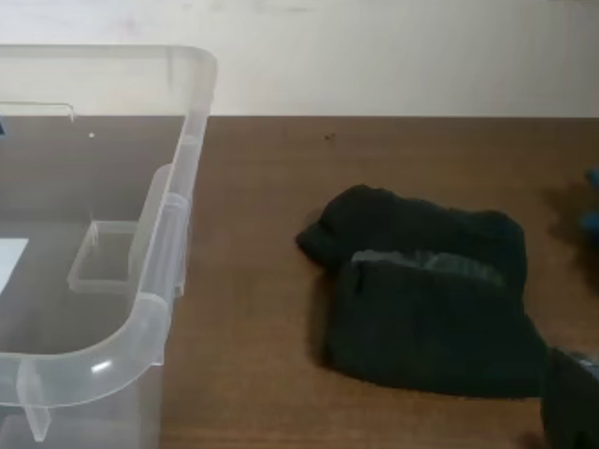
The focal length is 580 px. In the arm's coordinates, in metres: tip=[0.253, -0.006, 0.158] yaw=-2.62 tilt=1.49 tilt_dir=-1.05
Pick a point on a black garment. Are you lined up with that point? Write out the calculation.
Black garment: at (428, 332)
Spot straight below the gripper: below the picture
Offset right in the picture ≈ 0.112 m
Offset up in the picture ≈ 0.163 m
Picture right, in the arm's axes = (cos(yaw), sin(yaw)) = (cos(-2.62), sin(-2.62)) = (-0.867, -0.498)
Picture up, in the arm's axes = (-sin(yaw), cos(yaw)) = (0.498, -0.867)
Move = offset right × picture right + offset up × picture up = 0.112 × (-0.867, -0.498) + 0.163 × (0.498, -0.867) = (-0.016, -0.197) m
Target = tip + move = (0.253, -0.006) + (-0.016, -0.197) = (0.237, -0.203) m
Length of the move = √((-0.016)² + (-0.197)²) = 0.198 m
Lined up (within 0.02 m)? 0.198 ≥ 0.02, so no
